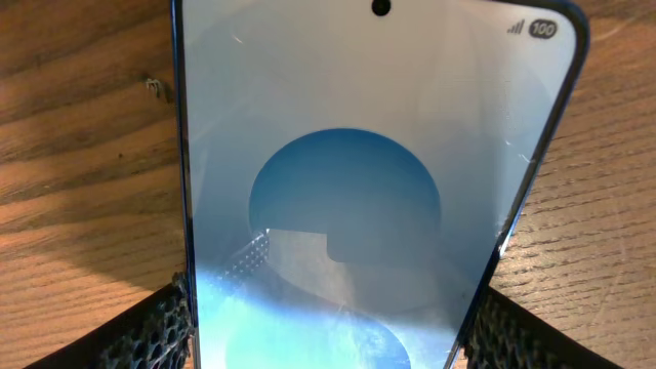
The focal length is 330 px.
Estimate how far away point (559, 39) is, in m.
0.064
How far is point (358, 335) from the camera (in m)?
0.093
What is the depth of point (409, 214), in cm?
8.0
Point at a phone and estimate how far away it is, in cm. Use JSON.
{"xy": [370, 111], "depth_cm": 7.1}
